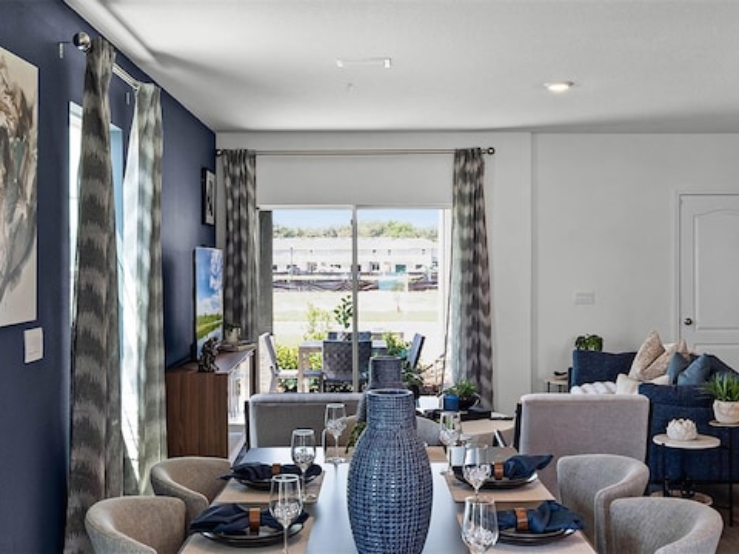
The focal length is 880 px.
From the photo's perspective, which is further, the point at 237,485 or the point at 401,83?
the point at 401,83

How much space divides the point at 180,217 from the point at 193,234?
0.49 m

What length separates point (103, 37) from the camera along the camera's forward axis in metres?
4.29

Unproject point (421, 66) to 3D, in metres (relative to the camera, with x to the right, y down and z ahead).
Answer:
(0.30, -1.21, 5.07)

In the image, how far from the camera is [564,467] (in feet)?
10.6

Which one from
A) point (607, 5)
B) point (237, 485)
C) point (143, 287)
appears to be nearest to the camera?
point (237, 485)

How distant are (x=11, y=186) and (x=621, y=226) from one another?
5.97 metres

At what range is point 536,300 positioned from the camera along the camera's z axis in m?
7.90

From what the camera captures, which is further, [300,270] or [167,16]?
[300,270]

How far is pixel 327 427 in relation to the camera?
10.1 feet

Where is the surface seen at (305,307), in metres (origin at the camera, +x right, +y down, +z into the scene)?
(-0.57, 0.27, 7.79)

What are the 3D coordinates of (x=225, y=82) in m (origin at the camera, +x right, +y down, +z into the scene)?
(-0.90, -1.22, 5.50)

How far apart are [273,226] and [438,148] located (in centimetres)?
162

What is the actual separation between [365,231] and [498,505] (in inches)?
211

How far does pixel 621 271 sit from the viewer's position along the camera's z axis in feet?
25.9

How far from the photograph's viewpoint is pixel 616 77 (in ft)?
17.8

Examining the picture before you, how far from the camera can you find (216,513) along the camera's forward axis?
2.39 metres

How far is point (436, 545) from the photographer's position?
222 centimetres

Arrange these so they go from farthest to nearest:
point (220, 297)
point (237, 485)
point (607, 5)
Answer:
point (220, 297)
point (607, 5)
point (237, 485)

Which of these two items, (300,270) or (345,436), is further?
(300,270)

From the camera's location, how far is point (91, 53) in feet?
12.6

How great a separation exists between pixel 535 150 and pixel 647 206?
3.73ft

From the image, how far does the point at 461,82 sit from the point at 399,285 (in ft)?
8.77
